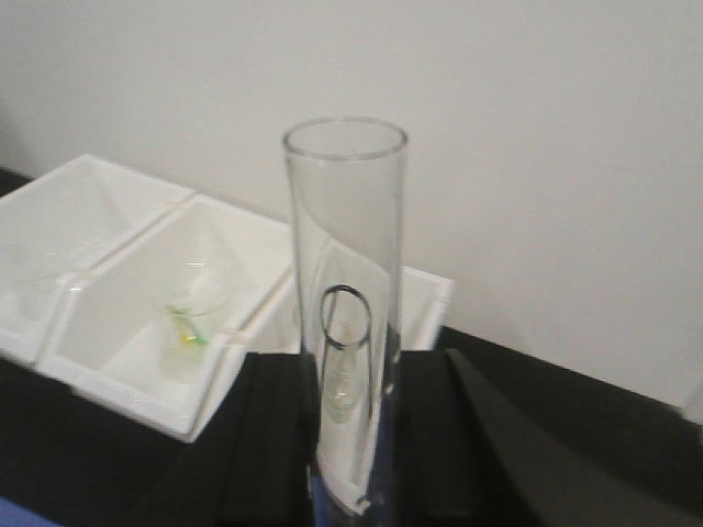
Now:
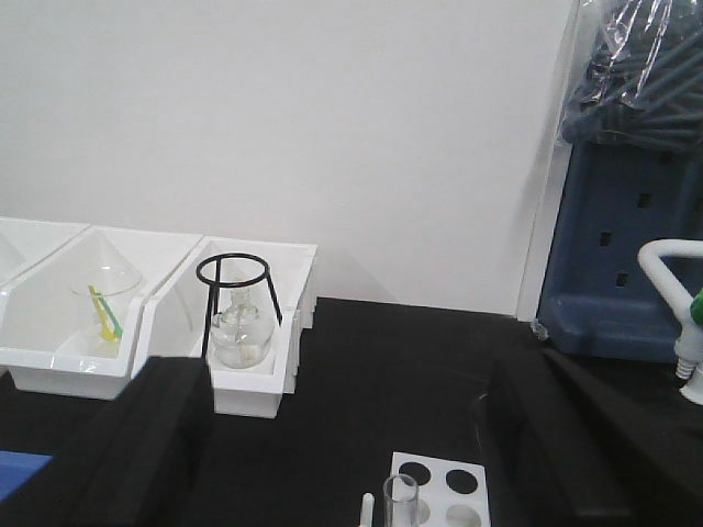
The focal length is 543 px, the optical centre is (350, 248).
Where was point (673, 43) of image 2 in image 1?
out of view
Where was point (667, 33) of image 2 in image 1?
out of view
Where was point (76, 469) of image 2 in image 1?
on the gripper
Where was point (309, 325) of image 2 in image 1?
hidden
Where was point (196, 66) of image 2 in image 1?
[359, 28]
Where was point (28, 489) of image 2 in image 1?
on the gripper
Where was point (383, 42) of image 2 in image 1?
[641, 44]
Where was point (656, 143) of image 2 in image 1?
out of view
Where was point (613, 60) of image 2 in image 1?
out of view
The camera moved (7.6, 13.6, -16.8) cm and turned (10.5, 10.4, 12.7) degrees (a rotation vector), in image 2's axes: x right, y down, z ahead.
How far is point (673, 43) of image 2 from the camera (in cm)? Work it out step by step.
Match in image 1: out of view, so can't triangulate
Estimated depth ≈ 57.0 cm
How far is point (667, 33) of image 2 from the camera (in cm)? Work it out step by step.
Match in image 1: out of view, so can't triangulate
Estimated depth ≈ 57.1 cm
